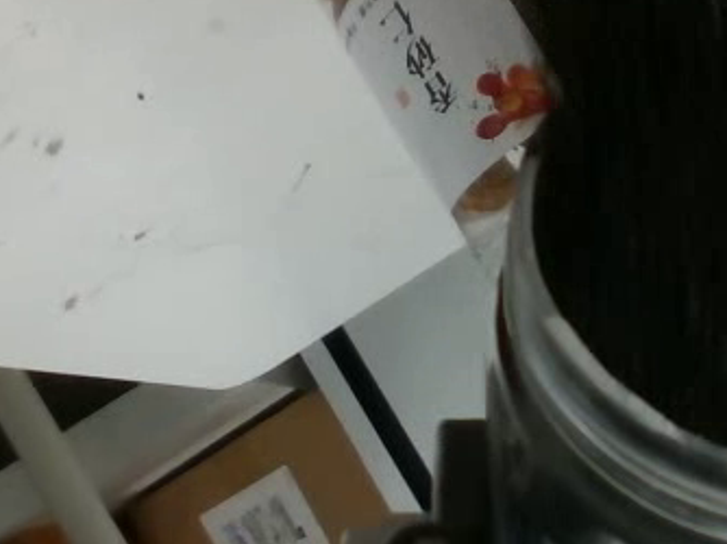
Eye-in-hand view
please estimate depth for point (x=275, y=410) Approximately 51.0 inches
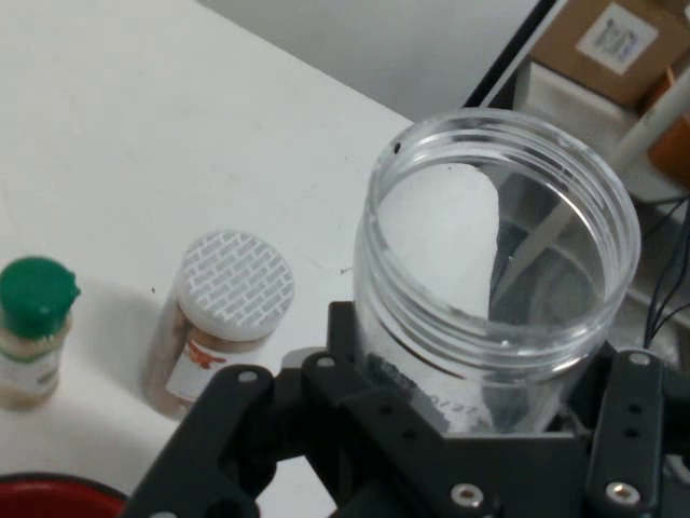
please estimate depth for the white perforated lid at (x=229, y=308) Approximately 13.5 inches
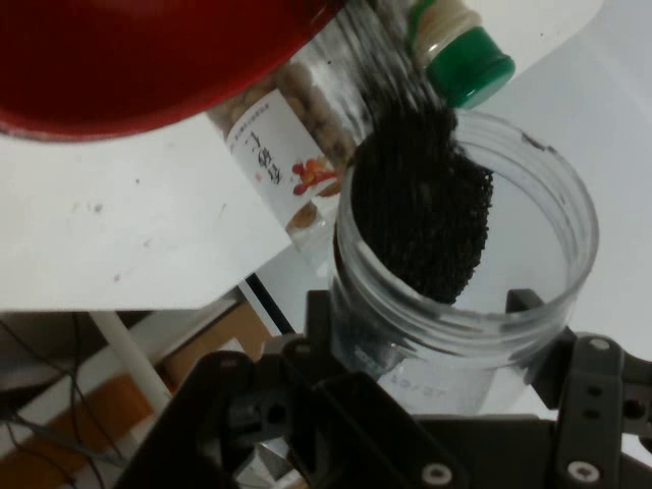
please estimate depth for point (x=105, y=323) Approximately 43.8 inches
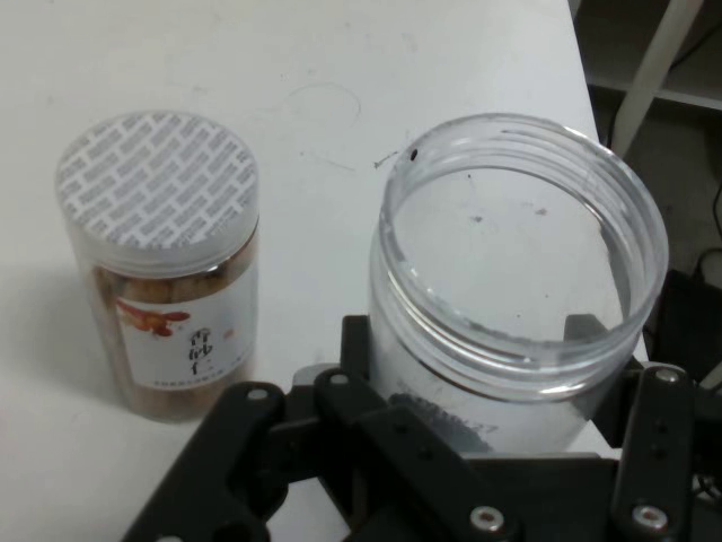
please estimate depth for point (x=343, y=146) Approximately 16.5 inches
